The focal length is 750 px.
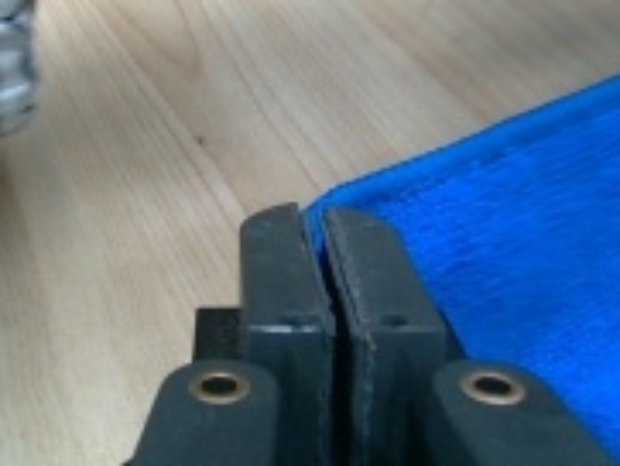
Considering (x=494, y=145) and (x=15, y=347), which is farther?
(x=494, y=145)

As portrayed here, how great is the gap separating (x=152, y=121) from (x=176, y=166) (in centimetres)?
1.9

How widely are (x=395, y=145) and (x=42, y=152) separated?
9.3cm

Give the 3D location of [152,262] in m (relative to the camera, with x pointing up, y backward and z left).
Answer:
(-0.007, -0.173, 0.037)

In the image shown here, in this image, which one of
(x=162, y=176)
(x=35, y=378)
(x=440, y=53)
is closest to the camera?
(x=35, y=378)

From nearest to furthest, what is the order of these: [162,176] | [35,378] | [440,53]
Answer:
[35,378], [162,176], [440,53]

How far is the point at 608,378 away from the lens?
161 millimetres

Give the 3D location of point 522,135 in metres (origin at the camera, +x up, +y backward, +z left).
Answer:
(0.025, -0.191, -0.053)

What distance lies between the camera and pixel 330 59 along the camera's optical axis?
0.699ft

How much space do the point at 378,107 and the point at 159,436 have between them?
151 mm

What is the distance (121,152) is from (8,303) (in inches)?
1.98

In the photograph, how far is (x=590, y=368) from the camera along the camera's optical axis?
162 mm

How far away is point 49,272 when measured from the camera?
17.2 centimetres

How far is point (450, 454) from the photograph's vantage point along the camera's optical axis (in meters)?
0.07

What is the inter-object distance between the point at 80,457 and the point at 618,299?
0.12 meters

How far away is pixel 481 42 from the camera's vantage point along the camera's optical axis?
0.22 m

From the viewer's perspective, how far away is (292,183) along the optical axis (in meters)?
0.19

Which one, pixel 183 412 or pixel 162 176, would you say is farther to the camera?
pixel 162 176

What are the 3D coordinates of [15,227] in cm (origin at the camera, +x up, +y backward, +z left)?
(0.1, -17.9, 7.3)

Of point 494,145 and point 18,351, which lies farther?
point 494,145

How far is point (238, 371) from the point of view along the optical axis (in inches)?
2.88

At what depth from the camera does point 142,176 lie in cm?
18.9

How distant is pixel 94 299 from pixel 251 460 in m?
0.12
